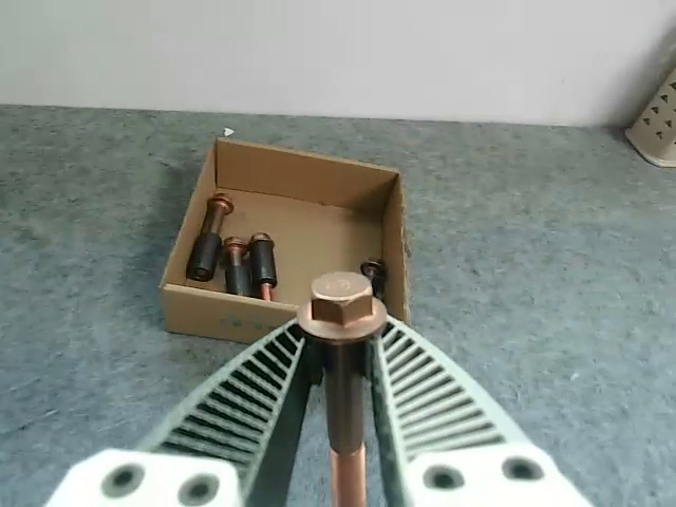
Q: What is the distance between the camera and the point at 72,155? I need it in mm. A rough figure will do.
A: 405 mm
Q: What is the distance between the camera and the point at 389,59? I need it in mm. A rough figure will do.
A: 472 mm
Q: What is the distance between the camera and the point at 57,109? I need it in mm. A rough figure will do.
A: 438 mm
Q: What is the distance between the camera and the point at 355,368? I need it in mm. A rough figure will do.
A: 120 mm
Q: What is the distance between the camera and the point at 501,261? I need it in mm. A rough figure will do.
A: 419 mm
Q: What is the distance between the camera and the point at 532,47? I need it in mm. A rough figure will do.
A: 493 mm
